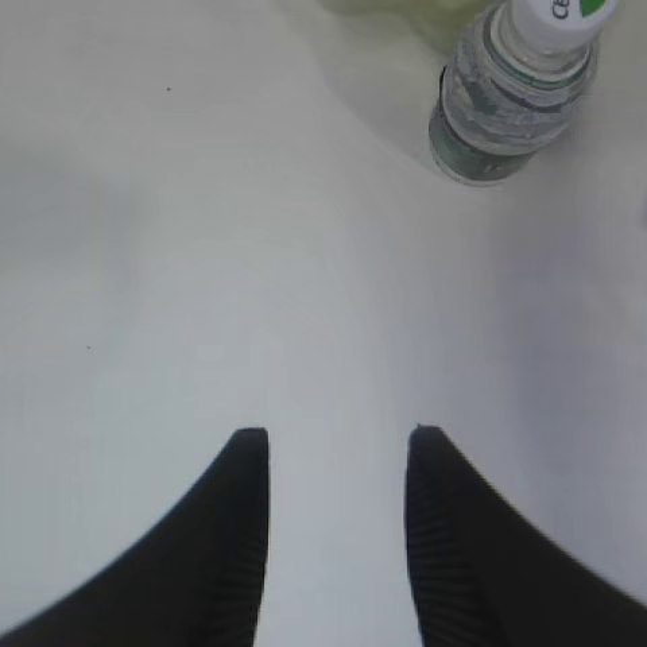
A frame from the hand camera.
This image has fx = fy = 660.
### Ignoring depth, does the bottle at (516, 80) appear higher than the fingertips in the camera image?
yes

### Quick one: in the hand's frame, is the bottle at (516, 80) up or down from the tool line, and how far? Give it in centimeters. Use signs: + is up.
6.4

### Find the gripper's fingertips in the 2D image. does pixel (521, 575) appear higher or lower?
lower

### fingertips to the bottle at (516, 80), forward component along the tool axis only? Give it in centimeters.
16.5

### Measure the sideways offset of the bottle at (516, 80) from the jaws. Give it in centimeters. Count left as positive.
-6.9

